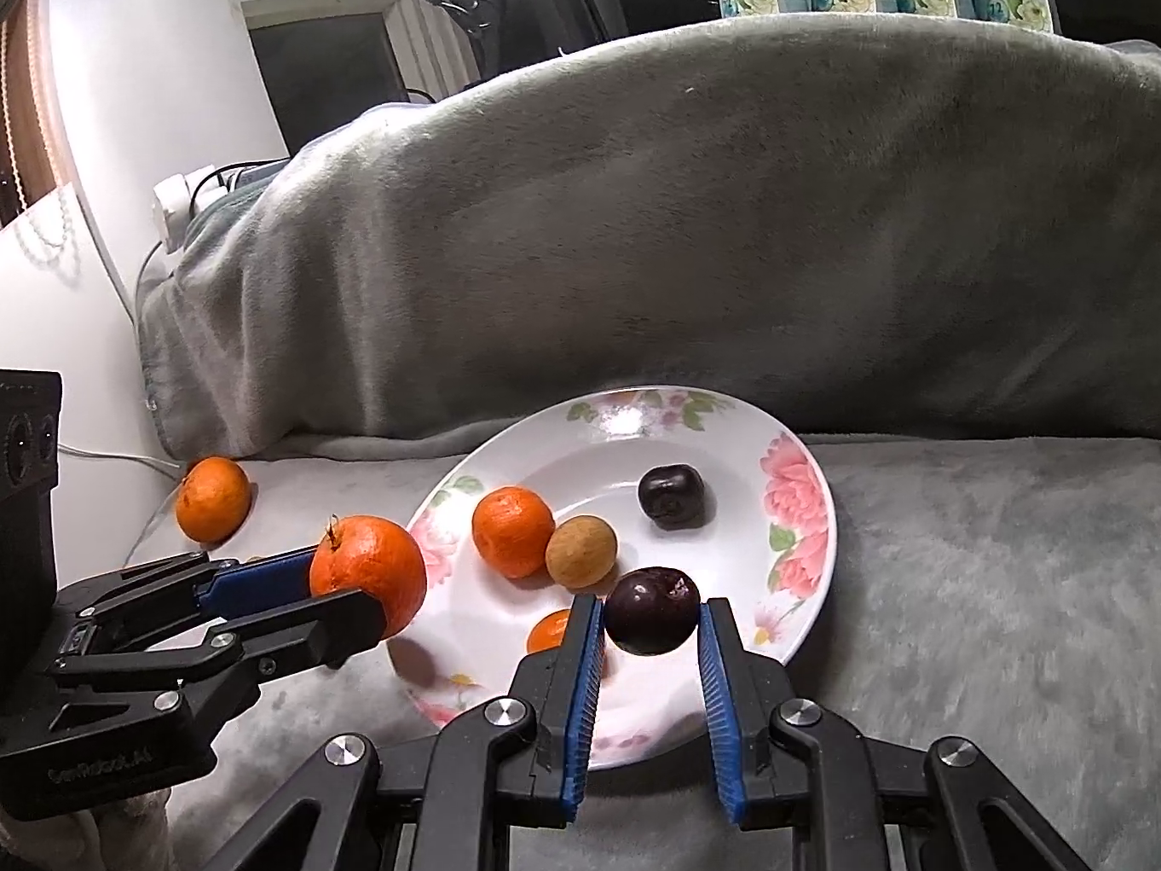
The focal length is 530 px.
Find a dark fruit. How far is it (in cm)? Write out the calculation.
Pixel: (652, 604)
Opposite edges: (604, 606), (698, 616)
Size in pixels = √((698 - 604)² + (616 - 606)²) = 95 px
Real size ≈ 2.1 cm
Distance = focal length · real size / size in pixels = 530 · 2.1 / 95 = 11.7 cm
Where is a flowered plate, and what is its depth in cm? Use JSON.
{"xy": [761, 550], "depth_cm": 18.7}
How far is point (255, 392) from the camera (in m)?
0.309
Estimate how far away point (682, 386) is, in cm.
25.6
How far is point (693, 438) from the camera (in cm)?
23.4
